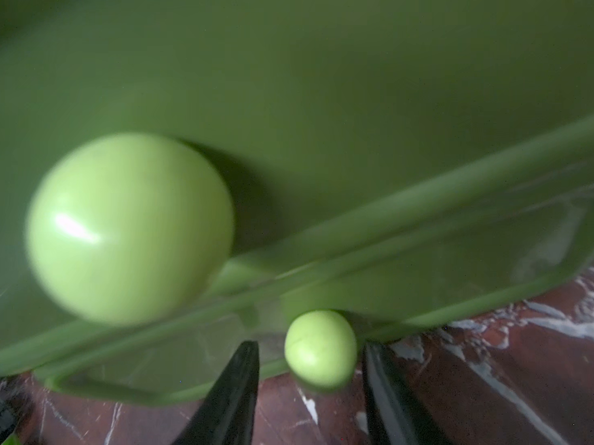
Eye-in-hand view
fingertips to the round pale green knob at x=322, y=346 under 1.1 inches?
yes
